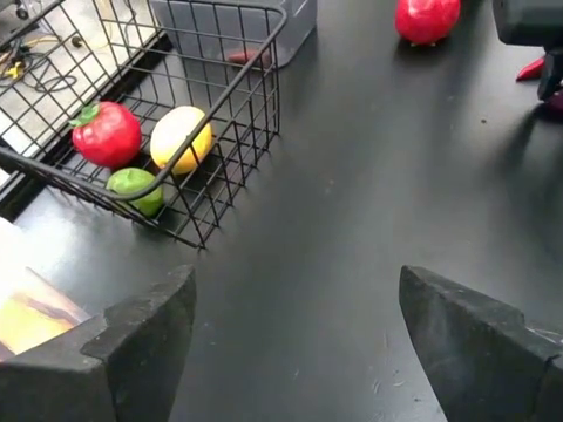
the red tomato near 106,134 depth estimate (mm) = 386
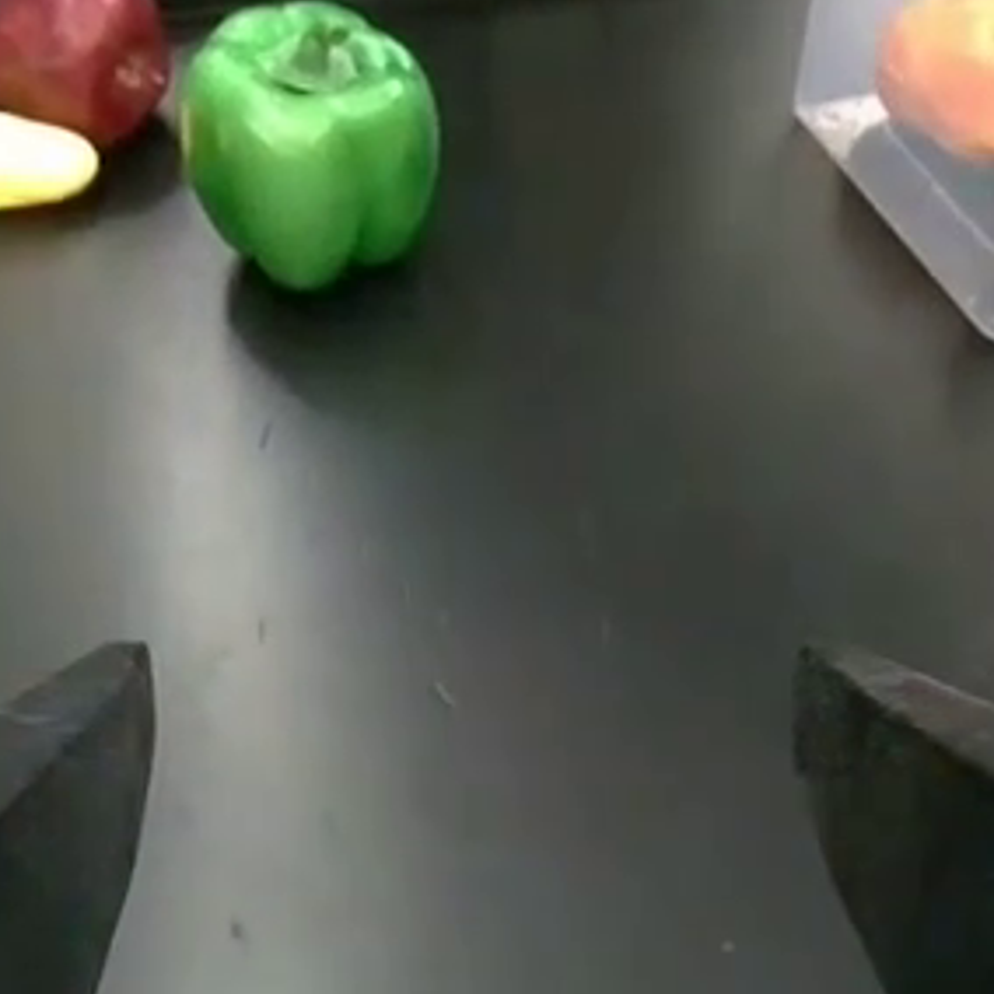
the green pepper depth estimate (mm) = 339
